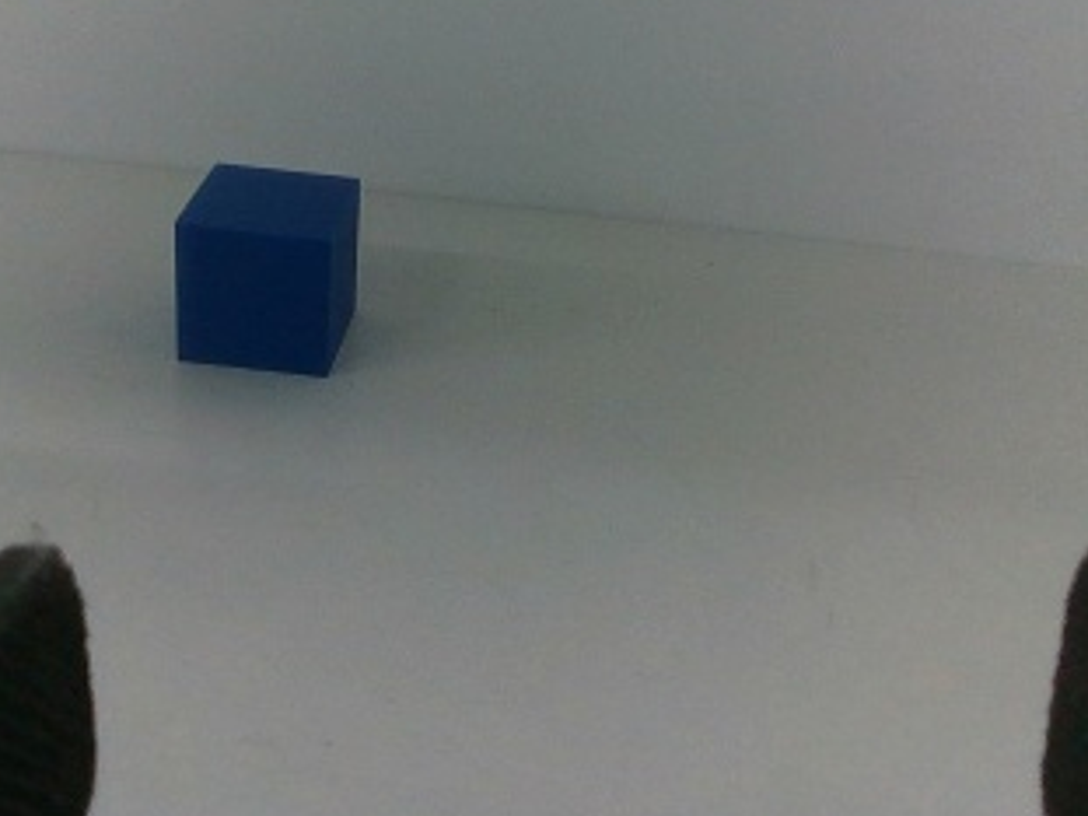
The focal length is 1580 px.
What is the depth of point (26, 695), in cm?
10.5
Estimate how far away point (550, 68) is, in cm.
63.9
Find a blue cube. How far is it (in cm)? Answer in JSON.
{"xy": [267, 222], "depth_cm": 50.2}
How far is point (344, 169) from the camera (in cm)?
66.7
